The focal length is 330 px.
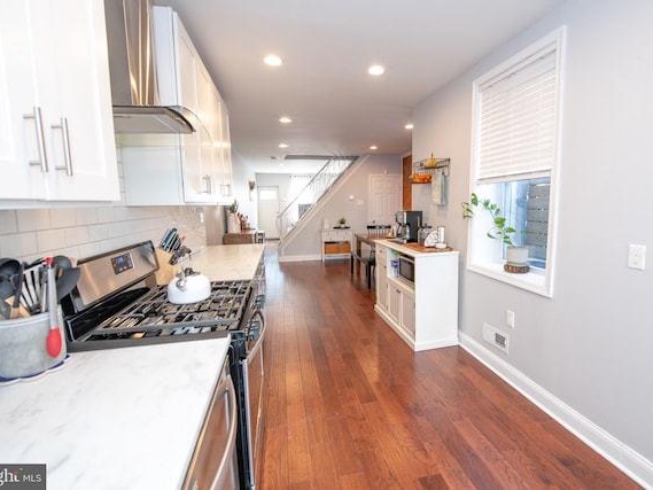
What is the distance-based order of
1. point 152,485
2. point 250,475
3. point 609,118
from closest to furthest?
point 152,485
point 250,475
point 609,118

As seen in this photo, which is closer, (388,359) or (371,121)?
(388,359)

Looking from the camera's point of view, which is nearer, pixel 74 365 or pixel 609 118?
pixel 74 365

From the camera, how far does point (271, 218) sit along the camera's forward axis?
41.3 feet

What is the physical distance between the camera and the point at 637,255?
158 cm

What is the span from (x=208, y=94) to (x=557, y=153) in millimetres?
2353

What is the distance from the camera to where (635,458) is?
161cm

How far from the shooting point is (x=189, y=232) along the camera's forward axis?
3200 mm

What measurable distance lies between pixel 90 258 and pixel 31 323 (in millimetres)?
530

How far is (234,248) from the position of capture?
3.89m

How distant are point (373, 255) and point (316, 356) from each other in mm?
3241

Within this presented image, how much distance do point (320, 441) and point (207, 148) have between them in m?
2.04

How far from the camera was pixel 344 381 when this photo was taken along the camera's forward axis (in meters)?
2.57

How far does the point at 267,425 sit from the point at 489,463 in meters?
1.29

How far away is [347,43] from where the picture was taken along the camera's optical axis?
2345 millimetres

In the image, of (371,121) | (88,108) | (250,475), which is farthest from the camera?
(371,121)

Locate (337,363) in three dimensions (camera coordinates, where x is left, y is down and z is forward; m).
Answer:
(-0.10, 1.03, 2.86)

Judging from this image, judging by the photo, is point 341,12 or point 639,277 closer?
point 639,277

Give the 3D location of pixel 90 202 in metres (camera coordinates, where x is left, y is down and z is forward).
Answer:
(0.68, -0.12, 0.97)

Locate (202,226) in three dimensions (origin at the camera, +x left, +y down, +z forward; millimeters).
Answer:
(1444, -214, 3861)

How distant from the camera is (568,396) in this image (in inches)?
78.1

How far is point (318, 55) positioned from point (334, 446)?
2.72m

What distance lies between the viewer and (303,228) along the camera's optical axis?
25.9 feet
